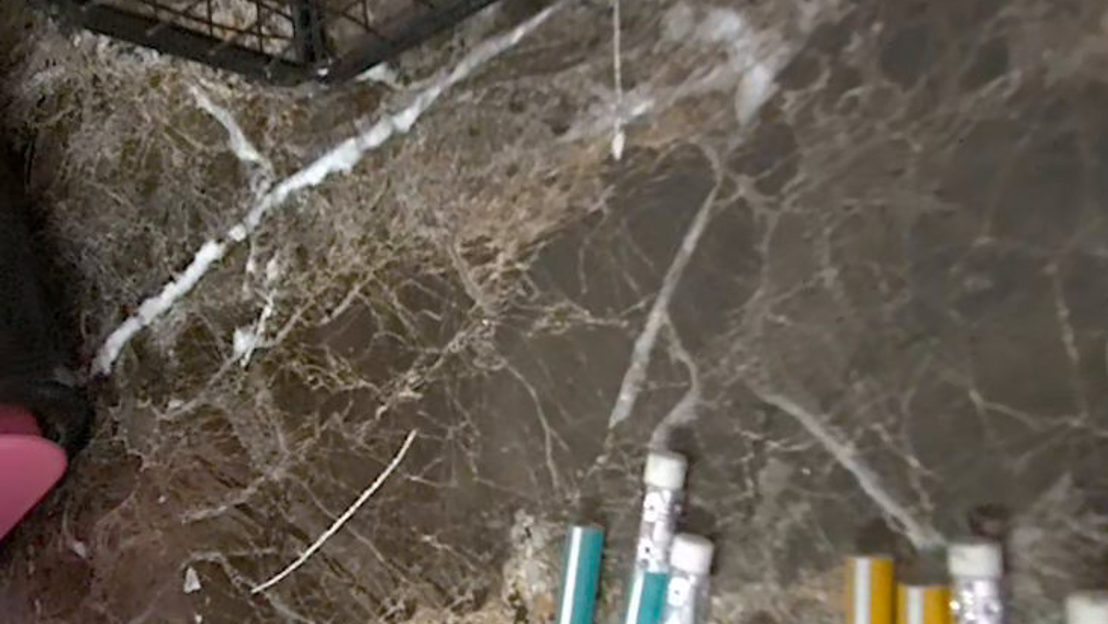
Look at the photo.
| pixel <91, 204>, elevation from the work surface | 0.0 cm |
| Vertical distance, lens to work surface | 17.2 cm |
